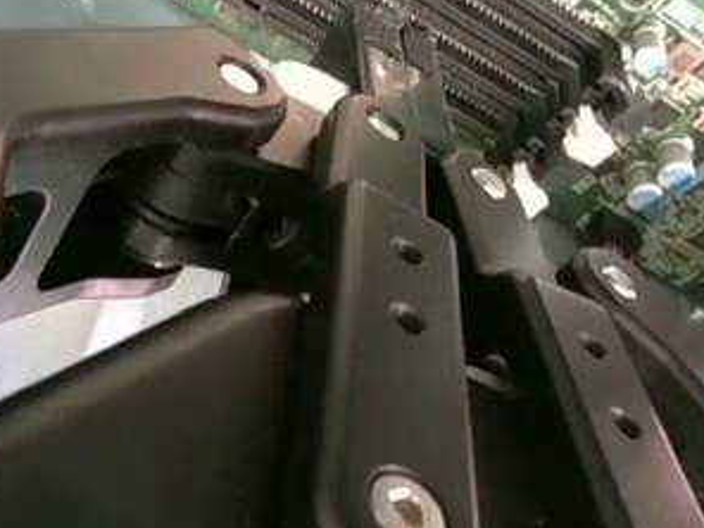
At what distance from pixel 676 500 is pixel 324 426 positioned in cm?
3.7

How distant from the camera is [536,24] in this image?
0.19 metres

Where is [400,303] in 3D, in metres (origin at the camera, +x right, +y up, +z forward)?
(0.005, -0.004, 0.093)

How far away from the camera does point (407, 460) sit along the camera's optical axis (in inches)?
2.96

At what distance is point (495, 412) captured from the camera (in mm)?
101

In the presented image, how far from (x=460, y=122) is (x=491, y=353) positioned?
0.11m

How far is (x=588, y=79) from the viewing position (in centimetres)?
19.4

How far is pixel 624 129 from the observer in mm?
192

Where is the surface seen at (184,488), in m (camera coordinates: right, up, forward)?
(-0.013, -0.017, 0.071)

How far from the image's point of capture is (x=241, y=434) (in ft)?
0.26

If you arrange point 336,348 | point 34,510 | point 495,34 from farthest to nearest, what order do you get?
point 495,34 → point 336,348 → point 34,510

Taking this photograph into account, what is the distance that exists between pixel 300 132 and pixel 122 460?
0.07 meters

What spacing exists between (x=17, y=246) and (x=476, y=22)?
12.2 cm

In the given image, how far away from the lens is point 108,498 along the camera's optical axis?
6.7 centimetres

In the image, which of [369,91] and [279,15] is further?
[279,15]

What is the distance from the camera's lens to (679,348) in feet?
0.41

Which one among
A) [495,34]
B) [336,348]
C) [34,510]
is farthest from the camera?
[495,34]

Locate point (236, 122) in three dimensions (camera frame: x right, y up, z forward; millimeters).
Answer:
(-14, 17, 114)

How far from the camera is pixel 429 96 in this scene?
0.499ft

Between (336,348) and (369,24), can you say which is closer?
(336,348)

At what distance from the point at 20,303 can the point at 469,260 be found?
0.05 meters

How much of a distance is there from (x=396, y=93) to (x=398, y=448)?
0.274 ft

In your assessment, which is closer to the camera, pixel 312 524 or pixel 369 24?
pixel 312 524
